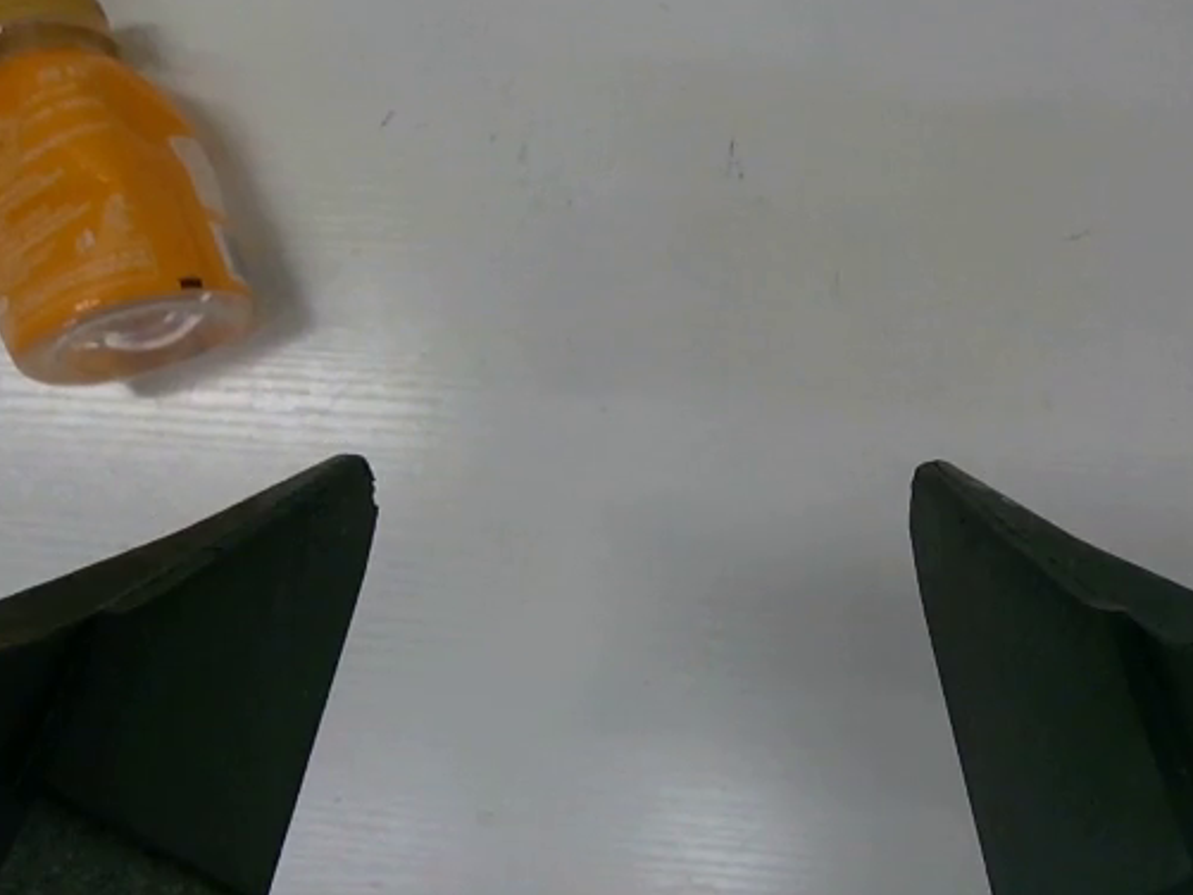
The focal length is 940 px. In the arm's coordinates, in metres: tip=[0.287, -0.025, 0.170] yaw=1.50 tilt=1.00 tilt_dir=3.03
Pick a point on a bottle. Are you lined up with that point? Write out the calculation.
Bottle: at (105, 270)
Spot straight below the gripper: (628, 482)
Error right in the picture: about -0.138 m
Error up in the picture: about 0.054 m
Picture right, in the arm's axes = (cos(yaw), sin(yaw)) = (cos(1.50), sin(1.50)) = (0.071, 0.997)
Picture up, in the arm's axes = (-sin(yaw), cos(yaw)) = (-0.997, 0.071)
Move = error right * picture right + error up * picture up = -0.138 * (0.071, 0.997) + 0.054 * (-0.997, 0.071) = (-0.064, -0.134) m
New position = tip + move = (0.287, -0.025) + (-0.064, -0.134) = (0.223, -0.159) m
Length of the move = sqrt((-0.064)^2 + (-0.134)^2) = 0.148 m
Lined up (within 0.02 m)? 0.148 >= 0.02, so no
